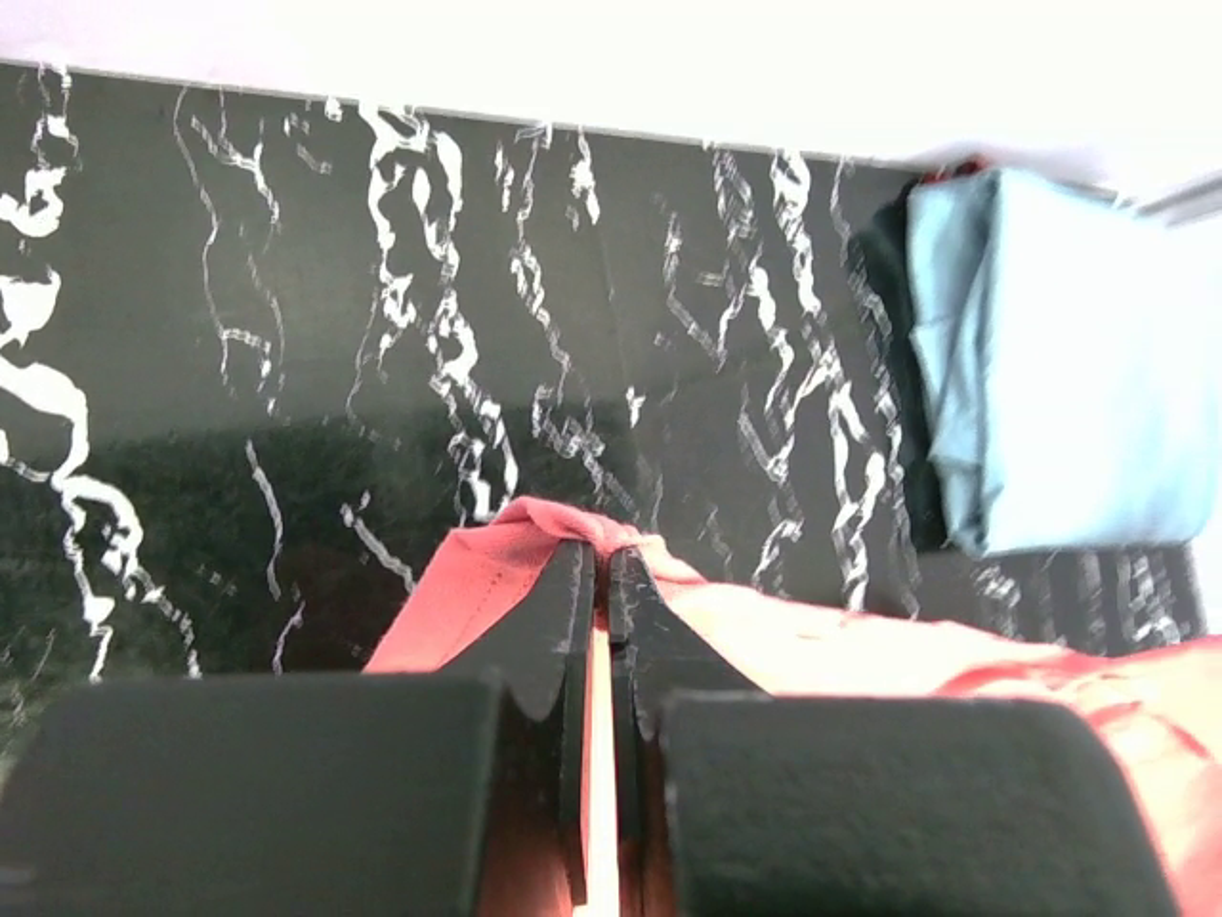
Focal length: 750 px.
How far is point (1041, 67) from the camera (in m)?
0.366
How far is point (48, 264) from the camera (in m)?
0.232
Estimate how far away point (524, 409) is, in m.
0.311
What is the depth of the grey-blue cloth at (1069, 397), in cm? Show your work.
True size: about 22.4 cm
Opposite edges: (1055, 183), (1080, 547)
Size in the image = sqrt((1080 - 1055)^2 + (547 - 183)^2) = 365 px
Distance from the camera = focal length * true size / size in the image = 750 * 22.4 / 365 = 46.0 cm
